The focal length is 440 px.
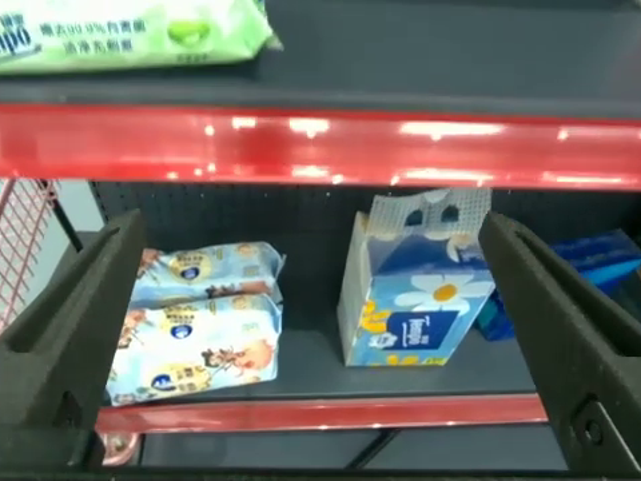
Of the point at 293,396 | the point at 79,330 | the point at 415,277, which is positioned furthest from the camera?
the point at 293,396

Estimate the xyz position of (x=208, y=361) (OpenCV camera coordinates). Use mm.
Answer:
(-129, 140, 497)

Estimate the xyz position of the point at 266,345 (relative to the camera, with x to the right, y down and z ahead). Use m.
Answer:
(-0.063, 0.122, 0.509)

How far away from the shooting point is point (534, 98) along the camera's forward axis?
0.27 metres

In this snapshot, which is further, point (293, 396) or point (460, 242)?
point (293, 396)

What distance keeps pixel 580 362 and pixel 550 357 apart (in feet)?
0.04

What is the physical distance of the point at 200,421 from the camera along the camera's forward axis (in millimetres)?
551

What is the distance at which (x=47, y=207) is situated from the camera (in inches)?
23.04

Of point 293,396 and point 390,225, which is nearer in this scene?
point 390,225

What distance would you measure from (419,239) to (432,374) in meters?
0.23

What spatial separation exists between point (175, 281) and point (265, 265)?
0.380 feet

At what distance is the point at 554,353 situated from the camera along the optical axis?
0.325 feet

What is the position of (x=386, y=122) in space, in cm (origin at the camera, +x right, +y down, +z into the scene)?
(3.6, -6.5, 24.8)

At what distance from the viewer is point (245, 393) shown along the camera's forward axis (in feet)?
1.83

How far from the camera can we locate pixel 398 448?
0.93m

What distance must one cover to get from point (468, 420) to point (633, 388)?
0.60 meters

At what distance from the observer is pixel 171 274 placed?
54.9 cm

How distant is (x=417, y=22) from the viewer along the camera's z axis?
324mm

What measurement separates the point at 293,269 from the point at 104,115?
492mm

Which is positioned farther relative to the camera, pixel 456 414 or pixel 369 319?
pixel 456 414

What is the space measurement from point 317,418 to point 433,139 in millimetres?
440

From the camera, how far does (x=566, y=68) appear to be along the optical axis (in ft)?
0.97

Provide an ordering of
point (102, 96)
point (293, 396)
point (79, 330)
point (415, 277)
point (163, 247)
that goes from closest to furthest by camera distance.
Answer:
point (79, 330) → point (102, 96) → point (415, 277) → point (293, 396) → point (163, 247)
